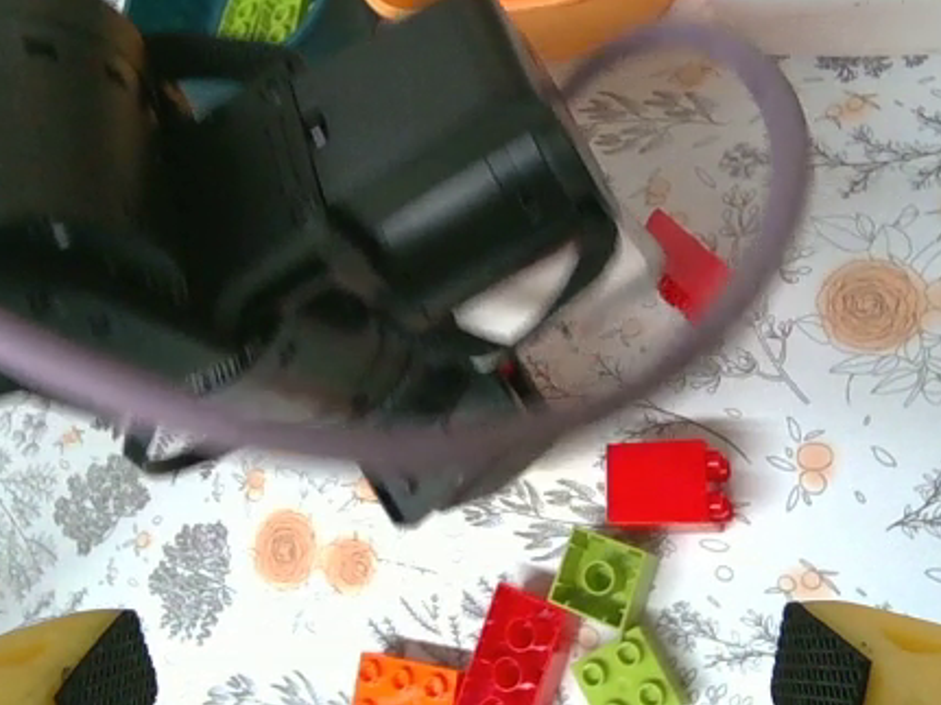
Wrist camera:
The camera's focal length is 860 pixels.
Question: Which horizontal direction in the frame leads the green lego at (629, 690) to the orange lego at (407, 697)?
Answer: left

Question: As seen in this image, should the gripper go down or up to line up with the orange lego at (407, 697)?
Answer: down

